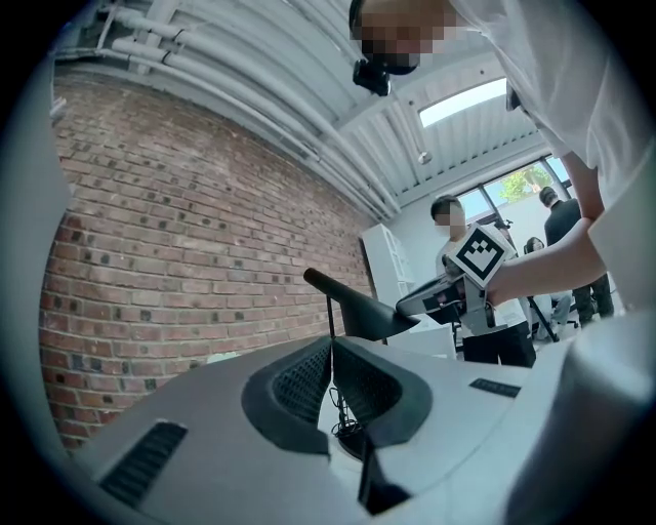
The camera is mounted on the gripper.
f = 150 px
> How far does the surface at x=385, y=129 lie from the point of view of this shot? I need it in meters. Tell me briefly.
Along the camera's viewing axis, the surface at x=385, y=129 is 1.460 m out.
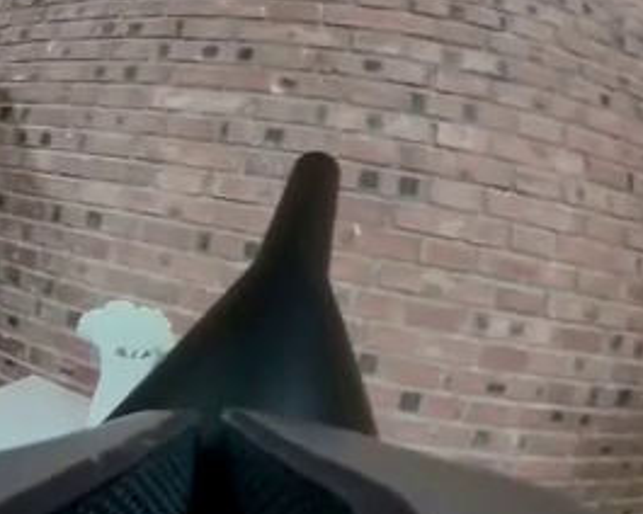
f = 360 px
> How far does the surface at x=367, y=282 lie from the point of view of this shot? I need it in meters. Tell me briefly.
Along the camera's viewing axis, the surface at x=367, y=282 is 0.730 m out.
